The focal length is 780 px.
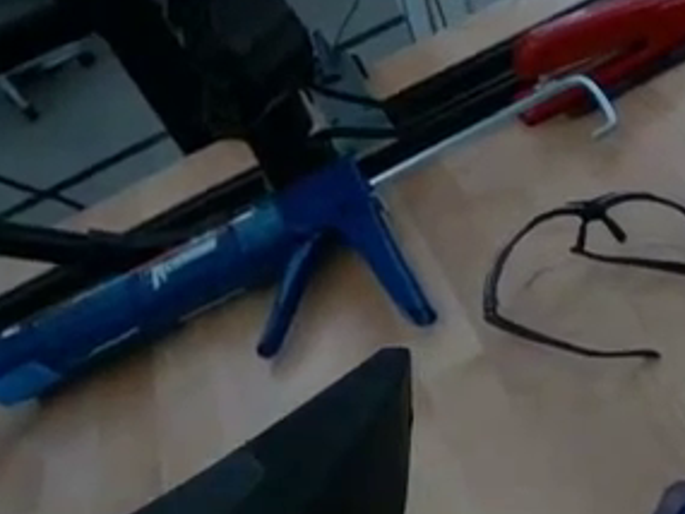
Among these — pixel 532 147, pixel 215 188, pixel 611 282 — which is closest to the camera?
pixel 611 282

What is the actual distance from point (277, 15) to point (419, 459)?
32.0 cm

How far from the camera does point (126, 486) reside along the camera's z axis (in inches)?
20.62

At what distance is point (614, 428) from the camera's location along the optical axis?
39.5cm

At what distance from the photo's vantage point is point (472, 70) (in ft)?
2.232

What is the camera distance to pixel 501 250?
20.63 inches

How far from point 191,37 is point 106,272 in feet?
0.668

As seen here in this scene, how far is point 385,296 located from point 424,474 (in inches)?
5.77

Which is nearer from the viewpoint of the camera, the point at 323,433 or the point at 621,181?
the point at 323,433

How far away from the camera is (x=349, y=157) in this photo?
601mm

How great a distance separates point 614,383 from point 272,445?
374 mm

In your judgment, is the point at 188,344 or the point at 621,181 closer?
the point at 621,181

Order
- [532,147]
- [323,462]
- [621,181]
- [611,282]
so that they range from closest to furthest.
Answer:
[323,462] < [611,282] < [621,181] < [532,147]

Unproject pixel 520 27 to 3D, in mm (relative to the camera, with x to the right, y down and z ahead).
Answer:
(170, -219, 722)

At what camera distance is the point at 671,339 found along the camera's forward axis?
41.5 centimetres

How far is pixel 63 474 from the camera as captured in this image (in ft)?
1.835

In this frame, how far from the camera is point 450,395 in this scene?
459 millimetres

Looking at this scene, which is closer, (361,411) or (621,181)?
(361,411)

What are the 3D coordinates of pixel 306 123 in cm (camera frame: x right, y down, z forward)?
(-2.5, -10.3, 61.4)

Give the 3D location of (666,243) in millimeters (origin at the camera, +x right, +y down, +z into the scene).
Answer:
(203, -8, 463)

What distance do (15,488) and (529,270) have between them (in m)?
0.375

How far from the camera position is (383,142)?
0.651 m
